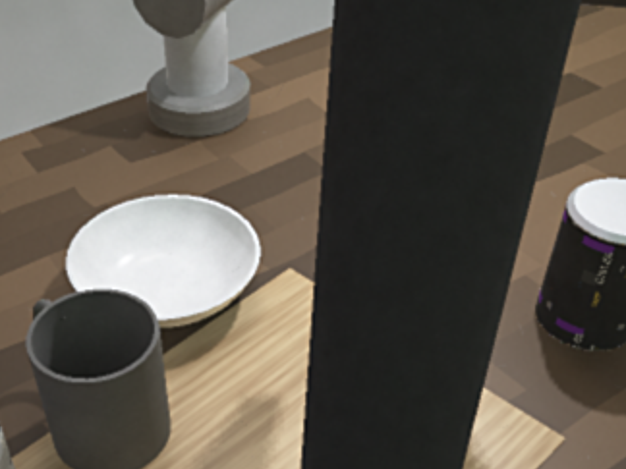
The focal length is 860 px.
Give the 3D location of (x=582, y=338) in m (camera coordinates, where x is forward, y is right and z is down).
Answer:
(0.657, 0.198, 0.079)

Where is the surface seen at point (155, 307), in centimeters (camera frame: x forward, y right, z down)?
(68.0, -12.6, 5.9)

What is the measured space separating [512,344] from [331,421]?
1.308ft

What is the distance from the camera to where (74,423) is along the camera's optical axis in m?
0.519

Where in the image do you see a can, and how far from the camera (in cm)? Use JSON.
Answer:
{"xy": [605, 263], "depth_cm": 61.3}

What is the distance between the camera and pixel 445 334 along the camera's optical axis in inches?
10.45

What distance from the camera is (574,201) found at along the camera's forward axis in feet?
2.062

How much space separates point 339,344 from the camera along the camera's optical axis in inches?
11.02

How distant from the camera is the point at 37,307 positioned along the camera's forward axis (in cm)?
56.7

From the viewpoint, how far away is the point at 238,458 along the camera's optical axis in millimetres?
572

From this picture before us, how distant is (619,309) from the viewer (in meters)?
0.636

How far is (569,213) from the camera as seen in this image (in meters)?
0.625
